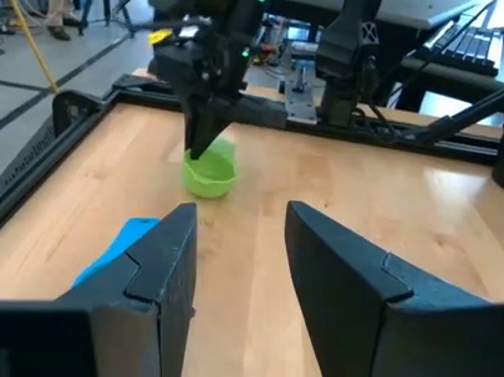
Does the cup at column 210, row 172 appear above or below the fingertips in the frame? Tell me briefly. In the frame, the cup at column 210, row 172 is above the fingertips.
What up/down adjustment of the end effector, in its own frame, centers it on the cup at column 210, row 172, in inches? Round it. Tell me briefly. Shift 5 in down.
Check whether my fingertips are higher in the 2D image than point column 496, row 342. Yes.
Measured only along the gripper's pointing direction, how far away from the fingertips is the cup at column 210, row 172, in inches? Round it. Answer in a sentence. The forward offset of the cup at column 210, row 172 from the gripper's fingertips along the tool axis is 14 in.
